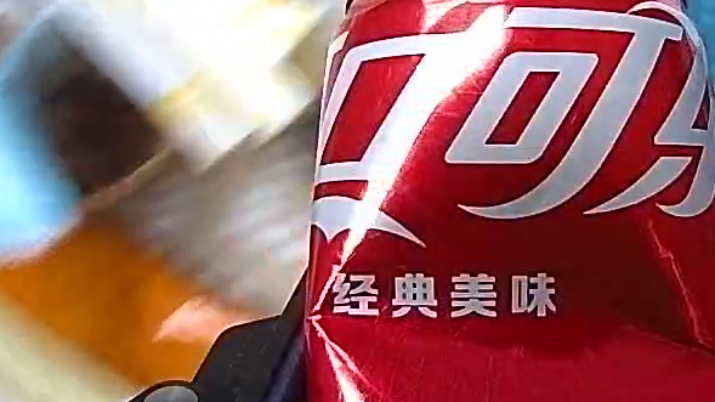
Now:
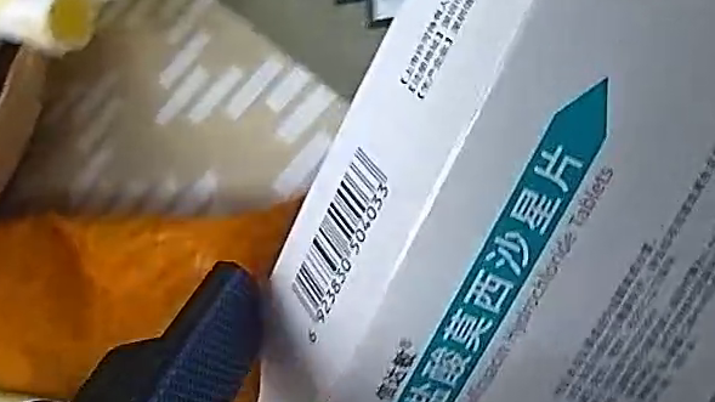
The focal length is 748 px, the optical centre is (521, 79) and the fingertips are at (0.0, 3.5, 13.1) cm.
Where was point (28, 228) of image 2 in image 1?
[106, 242]
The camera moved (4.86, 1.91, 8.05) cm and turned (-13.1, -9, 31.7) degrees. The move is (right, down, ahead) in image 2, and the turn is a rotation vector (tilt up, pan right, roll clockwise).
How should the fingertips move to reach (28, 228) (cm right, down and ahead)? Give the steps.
Same point in image 1: (106, 242)
Lens distortion: too large to triangulate
Estimated depth: about 13.3 cm
Right of the camera: about -10.6 cm
Down from the camera: about 3.2 cm
Offset = (right, down, depth) - fingertips = (-10.6, 3.2, 13.3) - (0.0, 3.5, 13.1) = (-10.6, -0.3, 0.2) cm
Is that point where the fingertips would close? no
